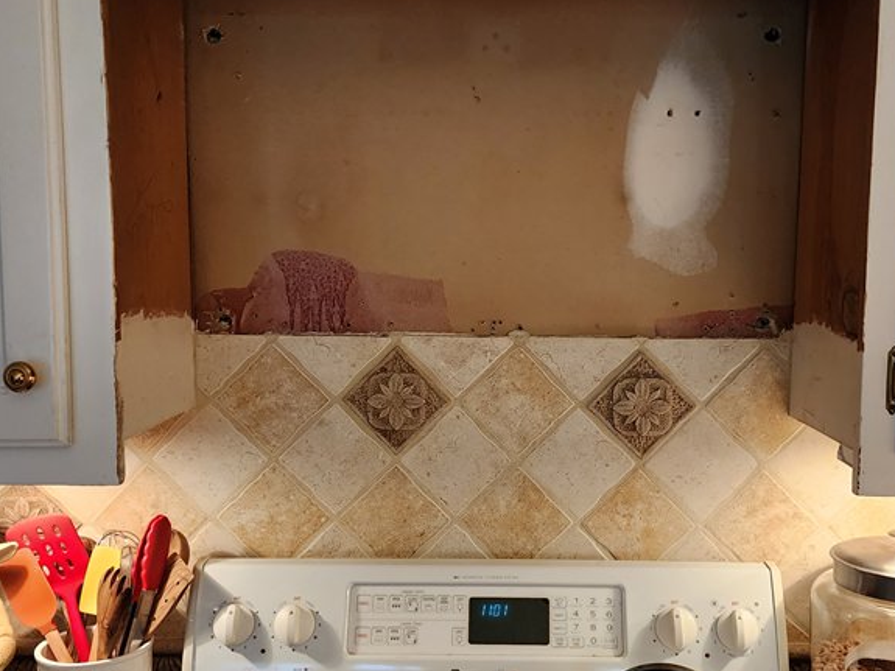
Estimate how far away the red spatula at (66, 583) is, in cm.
118.1
